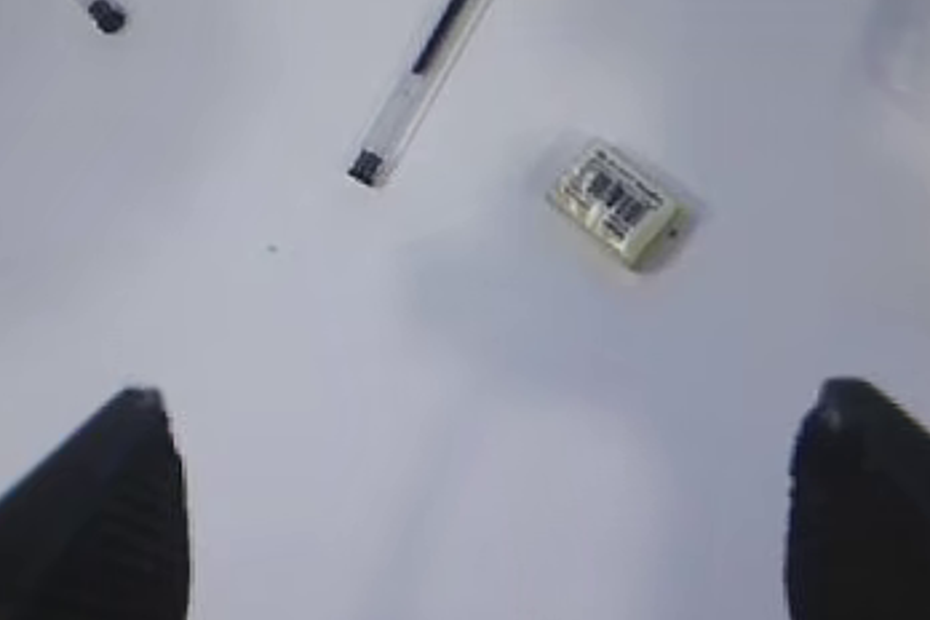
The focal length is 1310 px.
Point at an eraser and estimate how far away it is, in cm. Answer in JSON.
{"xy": [618, 201], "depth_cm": 35.9}
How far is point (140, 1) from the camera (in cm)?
43.5
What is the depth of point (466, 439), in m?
0.36
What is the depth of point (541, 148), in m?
0.38
